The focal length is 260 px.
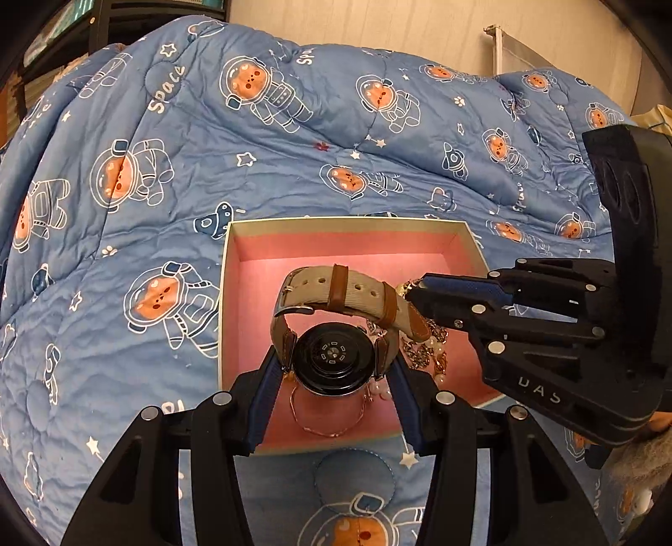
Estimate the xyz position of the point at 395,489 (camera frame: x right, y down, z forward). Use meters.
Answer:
(0.040, 0.139, 0.129)

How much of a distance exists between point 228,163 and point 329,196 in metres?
0.134

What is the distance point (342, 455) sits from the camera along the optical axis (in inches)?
5.67

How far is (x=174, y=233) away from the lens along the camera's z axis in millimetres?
235

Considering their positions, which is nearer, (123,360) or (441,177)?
(123,360)

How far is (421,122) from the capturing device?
1.047 ft

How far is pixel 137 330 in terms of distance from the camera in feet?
0.531

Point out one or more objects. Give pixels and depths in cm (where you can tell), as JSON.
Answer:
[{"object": "box", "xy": [226, 294], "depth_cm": 15.1}, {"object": "thin gold chain", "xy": [327, 424]}, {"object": "watch", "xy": [331, 361], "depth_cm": 11.3}]

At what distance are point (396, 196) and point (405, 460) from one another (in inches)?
12.26

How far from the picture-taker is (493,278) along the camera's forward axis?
0.129m

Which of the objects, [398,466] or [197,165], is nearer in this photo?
[398,466]

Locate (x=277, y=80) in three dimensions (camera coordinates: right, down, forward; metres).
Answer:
(-0.073, -0.259, 0.248)

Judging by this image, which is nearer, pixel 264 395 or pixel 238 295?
pixel 264 395

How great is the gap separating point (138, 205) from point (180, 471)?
0.262 m

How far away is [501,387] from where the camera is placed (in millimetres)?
81

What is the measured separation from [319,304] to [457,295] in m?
0.084

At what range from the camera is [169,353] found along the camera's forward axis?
0.519 feet

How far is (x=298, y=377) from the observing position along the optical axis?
4.37 inches
